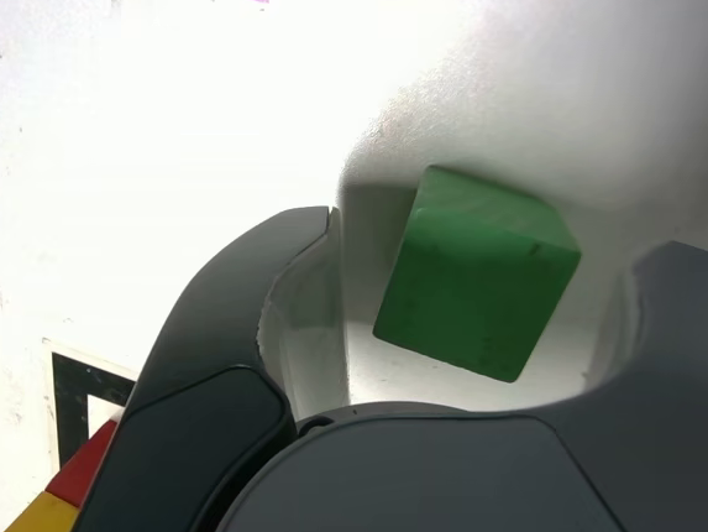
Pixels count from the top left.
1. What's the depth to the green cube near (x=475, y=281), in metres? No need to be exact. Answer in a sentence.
The green cube near (x=475, y=281) sits 0.12 metres from the camera.
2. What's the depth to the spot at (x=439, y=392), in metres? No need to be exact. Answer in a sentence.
The spot at (x=439, y=392) sits 0.18 metres from the camera.
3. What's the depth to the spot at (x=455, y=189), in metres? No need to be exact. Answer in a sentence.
The spot at (x=455, y=189) sits 0.13 metres from the camera.
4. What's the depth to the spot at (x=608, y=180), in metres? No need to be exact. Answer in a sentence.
The spot at (x=608, y=180) sits 0.14 metres from the camera.
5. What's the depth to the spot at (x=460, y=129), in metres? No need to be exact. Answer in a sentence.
The spot at (x=460, y=129) sits 0.14 metres from the camera.
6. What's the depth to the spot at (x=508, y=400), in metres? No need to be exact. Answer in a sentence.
The spot at (x=508, y=400) sits 0.18 metres from the camera.
